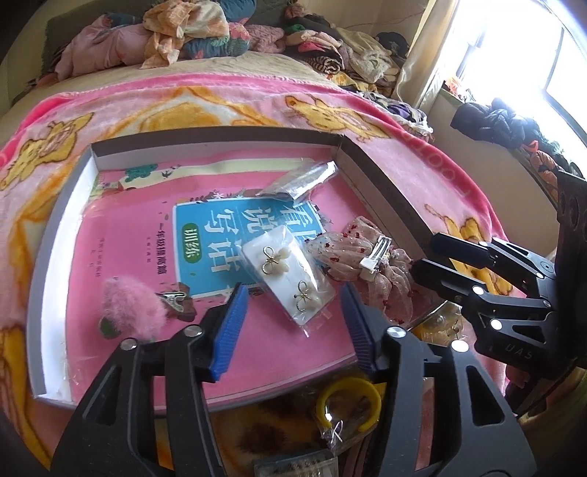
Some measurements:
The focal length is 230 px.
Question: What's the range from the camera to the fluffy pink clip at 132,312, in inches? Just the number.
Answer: 3.3

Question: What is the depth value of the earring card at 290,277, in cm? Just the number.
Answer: 14.2

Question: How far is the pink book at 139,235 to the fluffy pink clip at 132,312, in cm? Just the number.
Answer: 7.9

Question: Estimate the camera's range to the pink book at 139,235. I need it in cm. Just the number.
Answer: 14.4

